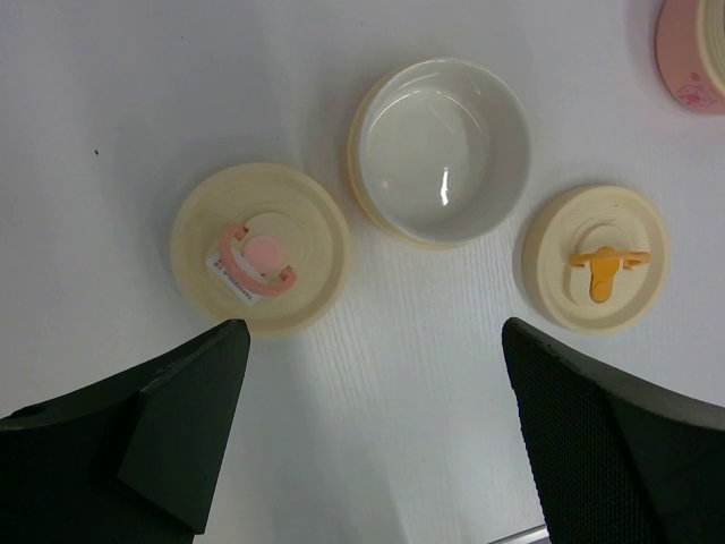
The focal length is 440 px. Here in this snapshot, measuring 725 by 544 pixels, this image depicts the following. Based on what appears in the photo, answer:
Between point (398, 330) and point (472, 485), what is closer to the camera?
point (398, 330)

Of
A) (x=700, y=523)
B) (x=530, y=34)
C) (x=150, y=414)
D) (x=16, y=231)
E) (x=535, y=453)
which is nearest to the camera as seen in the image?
(x=700, y=523)

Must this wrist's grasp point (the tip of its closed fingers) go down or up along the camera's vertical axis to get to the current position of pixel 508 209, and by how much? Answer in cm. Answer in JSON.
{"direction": "up", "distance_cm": 5.9}

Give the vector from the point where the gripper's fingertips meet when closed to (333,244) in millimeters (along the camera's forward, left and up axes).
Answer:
(149, 24, 38)

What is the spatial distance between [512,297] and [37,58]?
0.349m

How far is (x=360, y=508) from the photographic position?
13.51 inches

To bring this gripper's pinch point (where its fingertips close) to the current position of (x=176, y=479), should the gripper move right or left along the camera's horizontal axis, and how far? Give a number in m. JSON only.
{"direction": "left", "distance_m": 0.044}

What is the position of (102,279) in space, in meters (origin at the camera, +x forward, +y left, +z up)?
(0.284, 0.172, -0.004)

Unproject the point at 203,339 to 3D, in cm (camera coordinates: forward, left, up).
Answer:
(12.1, 4.5, -1.8)

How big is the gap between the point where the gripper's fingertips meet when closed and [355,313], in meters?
0.170

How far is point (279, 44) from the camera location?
0.929 feet

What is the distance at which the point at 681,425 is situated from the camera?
62mm

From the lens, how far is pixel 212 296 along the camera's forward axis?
0.933ft

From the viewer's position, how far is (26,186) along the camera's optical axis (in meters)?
0.268

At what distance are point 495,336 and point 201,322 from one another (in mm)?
217

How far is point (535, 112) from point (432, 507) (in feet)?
1.038

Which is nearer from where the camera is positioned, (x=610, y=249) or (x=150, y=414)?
(x=150, y=414)

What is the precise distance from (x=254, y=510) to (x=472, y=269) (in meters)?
0.242

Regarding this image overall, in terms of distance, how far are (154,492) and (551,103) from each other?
0.340 m

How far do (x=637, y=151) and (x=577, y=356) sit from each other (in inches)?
12.12

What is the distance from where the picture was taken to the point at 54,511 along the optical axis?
0.065m

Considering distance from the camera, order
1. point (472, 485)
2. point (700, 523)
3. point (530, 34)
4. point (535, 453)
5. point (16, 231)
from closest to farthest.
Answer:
point (700, 523) < point (535, 453) < point (16, 231) < point (530, 34) < point (472, 485)

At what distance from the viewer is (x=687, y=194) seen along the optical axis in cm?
35.6

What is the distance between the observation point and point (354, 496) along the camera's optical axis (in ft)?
1.117

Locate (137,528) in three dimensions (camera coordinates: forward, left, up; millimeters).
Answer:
(84, 44, -49)

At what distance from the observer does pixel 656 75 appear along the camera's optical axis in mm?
336

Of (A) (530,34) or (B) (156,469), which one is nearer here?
(B) (156,469)
